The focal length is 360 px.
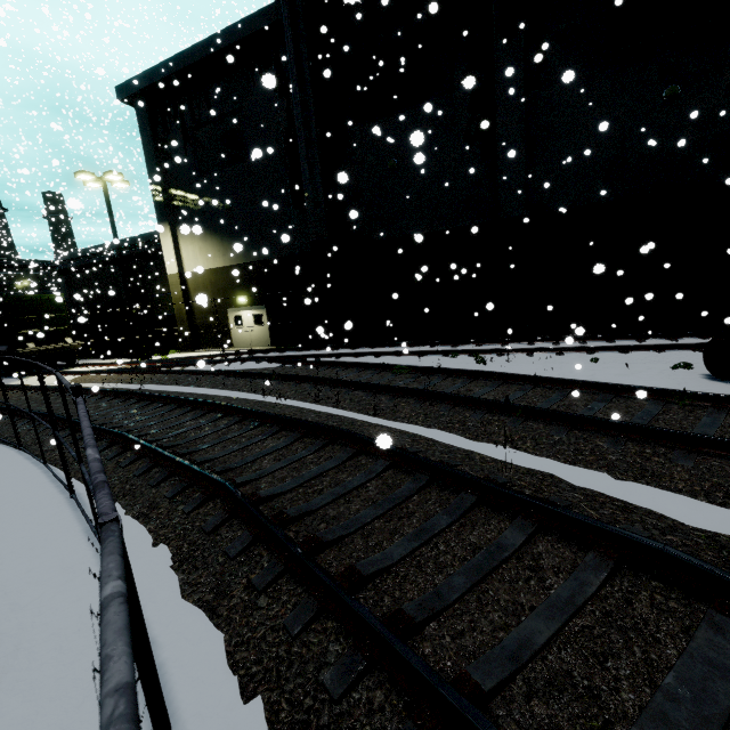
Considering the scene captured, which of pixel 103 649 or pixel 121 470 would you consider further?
pixel 121 470

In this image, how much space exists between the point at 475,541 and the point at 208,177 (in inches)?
936

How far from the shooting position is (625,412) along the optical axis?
6375 mm

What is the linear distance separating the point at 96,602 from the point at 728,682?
4808 millimetres

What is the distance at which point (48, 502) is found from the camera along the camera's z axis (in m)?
5.46

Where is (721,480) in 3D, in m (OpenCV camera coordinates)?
(4.08, 1.32, 4.18)

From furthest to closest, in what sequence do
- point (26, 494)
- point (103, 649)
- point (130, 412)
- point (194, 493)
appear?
1. point (130, 412)
2. point (26, 494)
3. point (194, 493)
4. point (103, 649)

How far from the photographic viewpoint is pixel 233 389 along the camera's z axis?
1163 centimetres

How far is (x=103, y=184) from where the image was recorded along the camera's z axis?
63.1 feet

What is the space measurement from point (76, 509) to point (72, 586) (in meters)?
1.94

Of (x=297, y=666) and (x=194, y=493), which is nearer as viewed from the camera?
(x=297, y=666)

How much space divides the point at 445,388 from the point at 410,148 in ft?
41.1

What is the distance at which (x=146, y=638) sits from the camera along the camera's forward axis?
3.07ft

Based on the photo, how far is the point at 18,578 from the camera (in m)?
3.84

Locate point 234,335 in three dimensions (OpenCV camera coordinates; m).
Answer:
(-8.20, -1.83, 22.92)

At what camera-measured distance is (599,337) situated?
1291cm

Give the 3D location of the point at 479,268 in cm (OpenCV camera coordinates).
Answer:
(507, -426, 1614)

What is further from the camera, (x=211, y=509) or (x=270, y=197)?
(x=270, y=197)

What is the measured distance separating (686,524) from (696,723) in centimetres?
222

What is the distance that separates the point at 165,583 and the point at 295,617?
5.17 ft

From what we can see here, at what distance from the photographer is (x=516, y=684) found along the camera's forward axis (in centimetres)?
228

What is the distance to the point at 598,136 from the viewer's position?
44.3 feet

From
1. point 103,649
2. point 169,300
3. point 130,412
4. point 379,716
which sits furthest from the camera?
point 169,300
